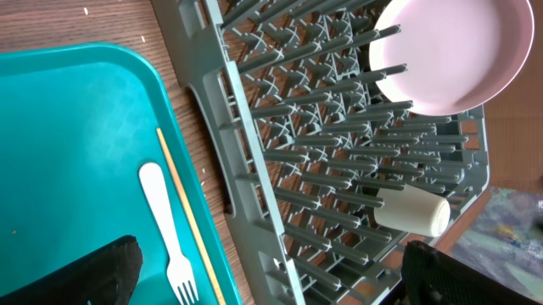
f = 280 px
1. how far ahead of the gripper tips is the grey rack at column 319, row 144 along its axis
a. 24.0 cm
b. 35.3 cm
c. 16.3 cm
a.
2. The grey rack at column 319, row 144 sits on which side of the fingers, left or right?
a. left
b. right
b.
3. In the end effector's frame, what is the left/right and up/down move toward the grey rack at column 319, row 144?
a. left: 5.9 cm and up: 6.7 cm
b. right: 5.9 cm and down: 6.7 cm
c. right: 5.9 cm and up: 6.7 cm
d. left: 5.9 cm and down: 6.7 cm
b.
